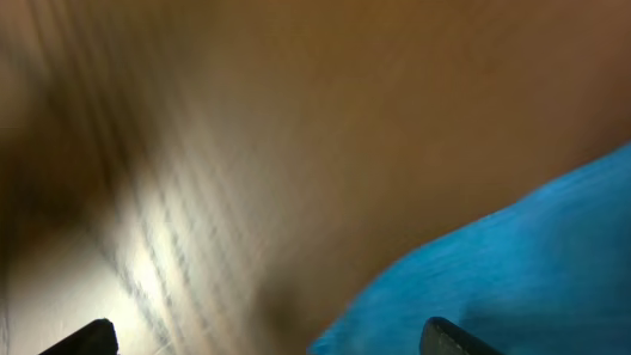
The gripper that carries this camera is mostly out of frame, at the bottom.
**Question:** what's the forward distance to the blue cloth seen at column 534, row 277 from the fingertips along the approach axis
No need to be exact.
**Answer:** Ignoring sideways offset, the blue cloth seen at column 534, row 277 is ahead of the fingertips along the tool axis by 4 centimeters.

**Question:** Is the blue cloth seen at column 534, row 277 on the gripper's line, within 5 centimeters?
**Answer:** No

